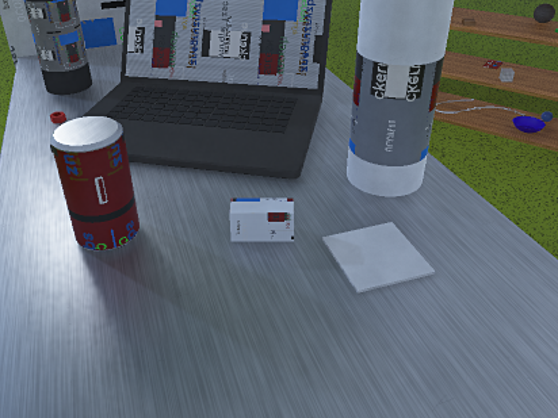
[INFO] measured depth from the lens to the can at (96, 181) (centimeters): 47.4
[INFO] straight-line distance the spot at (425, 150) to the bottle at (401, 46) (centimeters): 13.4
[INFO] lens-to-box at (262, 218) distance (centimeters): 52.2
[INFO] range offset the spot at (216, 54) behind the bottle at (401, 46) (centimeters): 31.3
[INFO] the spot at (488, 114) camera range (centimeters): 211.4
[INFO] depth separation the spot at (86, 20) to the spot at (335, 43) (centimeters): 185.5
